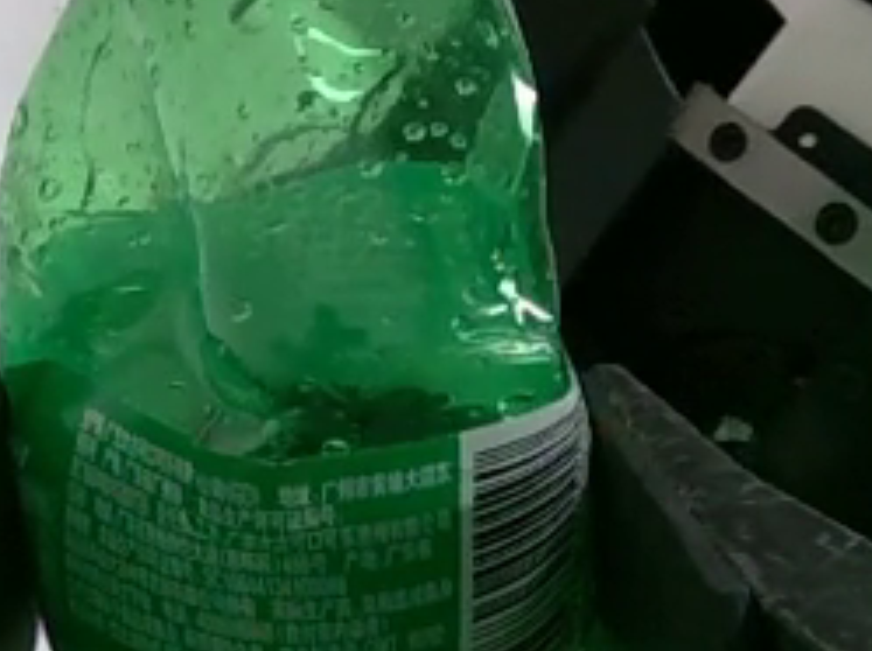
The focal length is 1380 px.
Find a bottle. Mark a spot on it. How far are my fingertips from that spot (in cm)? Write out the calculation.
Where the fingertips would meet: at (320, 386), depth ≈ 14.9 cm
Bottle: at (299, 411), depth ≈ 10.4 cm
Ahead = object depth - fingertip depth = 10.4 - 14.9 = -4.5 cm
Right of the fingertips ≈ 0.0 cm
Down from the fingertips ≈ -0.3 cm
Distance = sqrt(ahead^2 + right^2 + down^2) = sqrt((-4.5)^2 + 0.0^2 + (-0.3)^2) = 4.5 cm
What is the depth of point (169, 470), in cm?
10.5
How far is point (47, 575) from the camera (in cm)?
12.0
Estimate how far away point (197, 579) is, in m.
0.106
